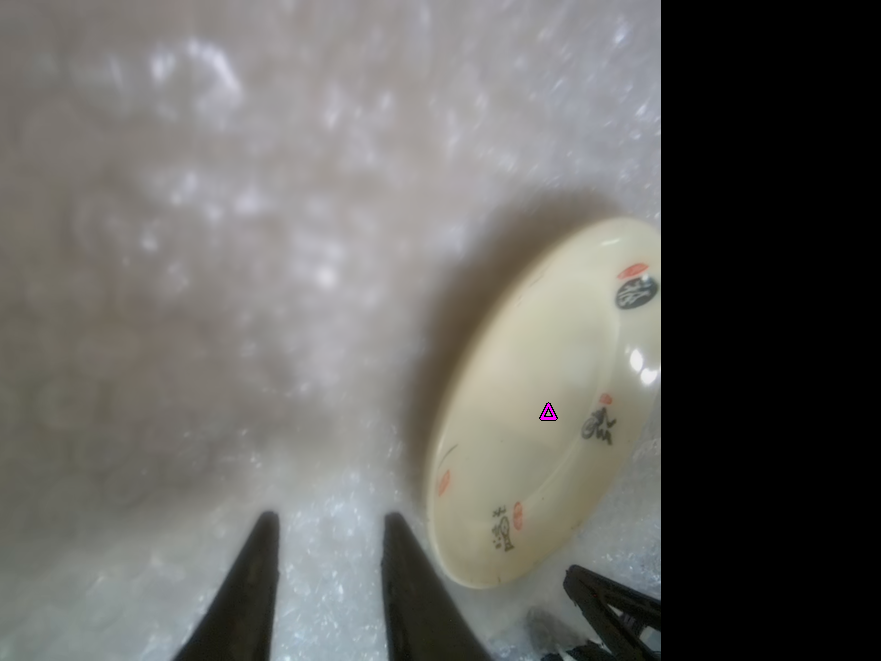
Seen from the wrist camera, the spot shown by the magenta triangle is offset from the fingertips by 4.1 inches right.
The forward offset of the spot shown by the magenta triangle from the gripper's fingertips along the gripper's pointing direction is 3.0 inches.
